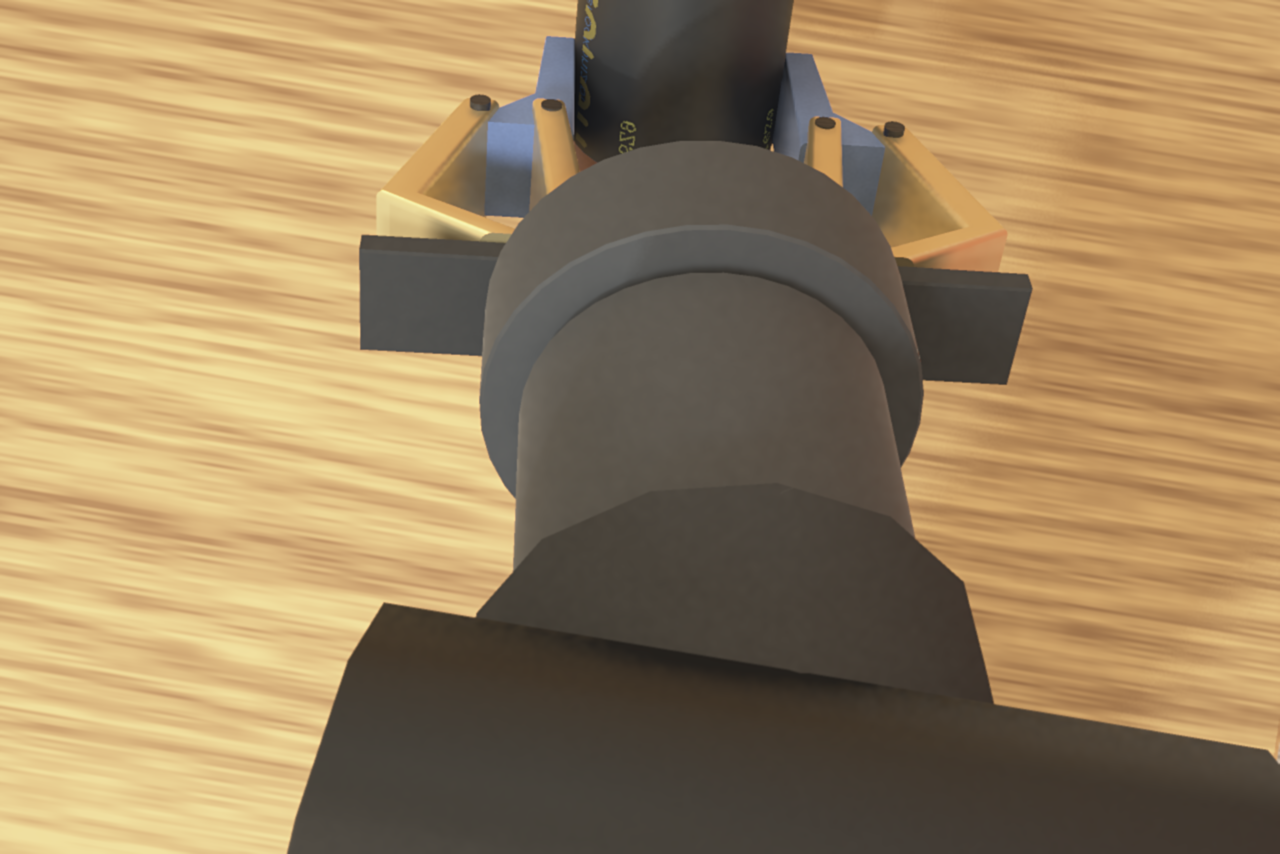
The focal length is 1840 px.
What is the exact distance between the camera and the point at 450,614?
232mm

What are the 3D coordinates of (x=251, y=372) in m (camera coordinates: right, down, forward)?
(-0.127, -0.018, 0.600)

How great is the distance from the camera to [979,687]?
0.25m

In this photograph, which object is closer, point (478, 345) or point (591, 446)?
point (591, 446)

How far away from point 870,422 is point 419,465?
31.8 centimetres

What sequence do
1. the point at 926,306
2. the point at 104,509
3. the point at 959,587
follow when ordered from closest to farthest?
the point at 959,587
the point at 926,306
the point at 104,509

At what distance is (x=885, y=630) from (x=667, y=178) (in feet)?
0.36

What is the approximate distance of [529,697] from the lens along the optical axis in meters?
0.21

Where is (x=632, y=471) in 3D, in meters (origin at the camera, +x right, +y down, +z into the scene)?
(-0.001, 0.007, 0.277)

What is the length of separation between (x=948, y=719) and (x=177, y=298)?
0.43m

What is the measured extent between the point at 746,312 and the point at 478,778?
0.12 metres

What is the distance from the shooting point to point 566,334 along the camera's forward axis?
0.32 metres

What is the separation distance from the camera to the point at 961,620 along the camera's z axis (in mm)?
263

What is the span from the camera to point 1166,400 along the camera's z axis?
1.967 feet

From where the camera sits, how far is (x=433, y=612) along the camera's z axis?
232 millimetres

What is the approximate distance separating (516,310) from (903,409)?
73 millimetres

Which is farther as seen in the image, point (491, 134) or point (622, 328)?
point (491, 134)

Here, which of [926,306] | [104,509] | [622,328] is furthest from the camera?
[104,509]

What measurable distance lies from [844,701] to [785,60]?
0.757ft

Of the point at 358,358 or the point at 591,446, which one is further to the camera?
the point at 358,358

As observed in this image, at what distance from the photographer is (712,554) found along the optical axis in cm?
25.0

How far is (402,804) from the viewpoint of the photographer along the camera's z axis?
194mm

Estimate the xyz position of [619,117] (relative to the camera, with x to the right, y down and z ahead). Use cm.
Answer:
(-0.5, -6.9, 41.1)
